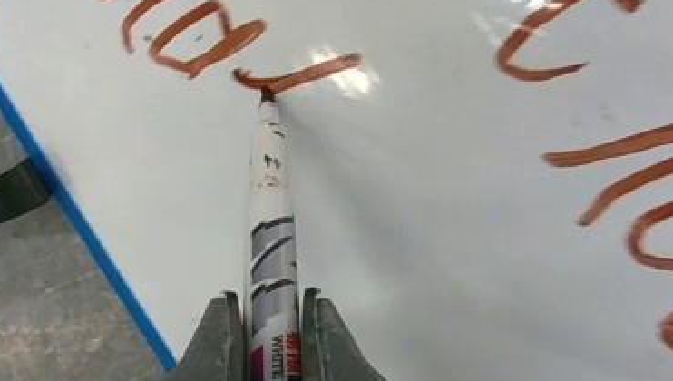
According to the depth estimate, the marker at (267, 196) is 0.154 m from the camera.
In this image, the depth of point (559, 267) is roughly 0.167 m.
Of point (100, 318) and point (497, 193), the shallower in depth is point (497, 193).
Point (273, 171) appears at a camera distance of 0.160 m.
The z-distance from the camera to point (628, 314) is 0.164 m.
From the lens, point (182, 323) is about 0.225 m away.
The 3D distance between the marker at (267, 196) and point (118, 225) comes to 0.083 m.
